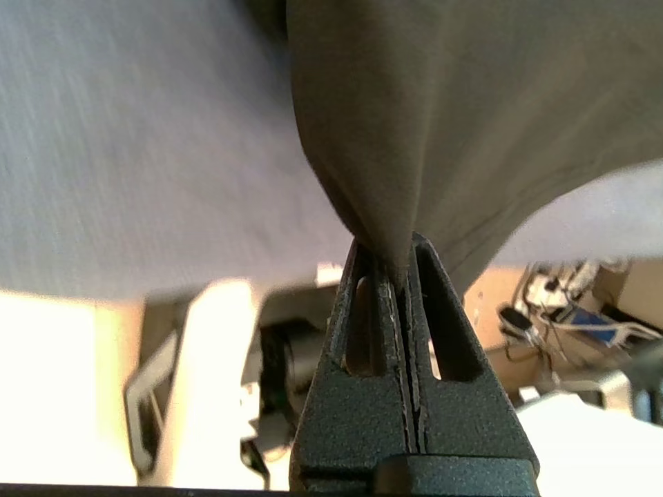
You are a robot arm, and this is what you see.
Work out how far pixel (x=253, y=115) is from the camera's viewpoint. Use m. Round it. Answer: 0.15 metres.
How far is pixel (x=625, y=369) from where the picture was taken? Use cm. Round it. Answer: 48 centimetres.
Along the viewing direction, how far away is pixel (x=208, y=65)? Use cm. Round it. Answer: 13 centimetres.
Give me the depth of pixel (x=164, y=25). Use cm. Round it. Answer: 12 centimetres.
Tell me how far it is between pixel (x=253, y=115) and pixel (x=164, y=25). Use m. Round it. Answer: 0.04 metres.
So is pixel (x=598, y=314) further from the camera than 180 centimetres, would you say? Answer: No.
